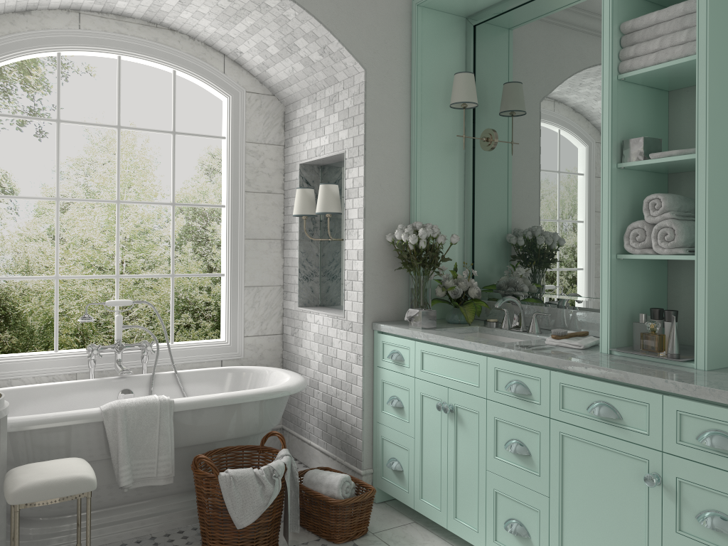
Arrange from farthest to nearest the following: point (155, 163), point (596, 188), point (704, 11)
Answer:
point (155, 163)
point (596, 188)
point (704, 11)

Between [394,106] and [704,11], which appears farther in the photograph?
[394,106]

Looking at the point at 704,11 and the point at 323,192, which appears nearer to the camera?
the point at 704,11

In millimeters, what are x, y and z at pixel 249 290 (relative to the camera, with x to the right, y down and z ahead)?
(-881, 339, 4866)

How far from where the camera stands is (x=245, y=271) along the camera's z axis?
4.85 m

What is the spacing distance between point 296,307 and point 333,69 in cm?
179

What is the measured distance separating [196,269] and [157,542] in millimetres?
6652

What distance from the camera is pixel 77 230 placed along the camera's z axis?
8.90 metres

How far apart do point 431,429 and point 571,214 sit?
1.45 metres

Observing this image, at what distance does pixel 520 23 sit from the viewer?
12.9 ft

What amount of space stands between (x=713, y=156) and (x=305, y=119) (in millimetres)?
2922

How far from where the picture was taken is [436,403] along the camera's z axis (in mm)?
3394

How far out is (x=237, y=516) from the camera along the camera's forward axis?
3.08 m

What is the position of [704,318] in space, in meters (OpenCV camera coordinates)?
(1.34, 0.29, 2.48)

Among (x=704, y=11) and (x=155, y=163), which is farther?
(x=155, y=163)

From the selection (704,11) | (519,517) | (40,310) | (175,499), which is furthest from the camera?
(40,310)

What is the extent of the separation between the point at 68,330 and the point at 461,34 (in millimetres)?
7113

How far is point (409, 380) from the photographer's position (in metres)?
3.68

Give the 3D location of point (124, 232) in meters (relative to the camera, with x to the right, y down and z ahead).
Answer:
(-3.51, -0.20, 9.24)

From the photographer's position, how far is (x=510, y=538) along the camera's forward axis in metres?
2.99

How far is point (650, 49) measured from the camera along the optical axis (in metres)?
2.74

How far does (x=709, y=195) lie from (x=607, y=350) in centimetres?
81

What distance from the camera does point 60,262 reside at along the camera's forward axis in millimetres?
8786
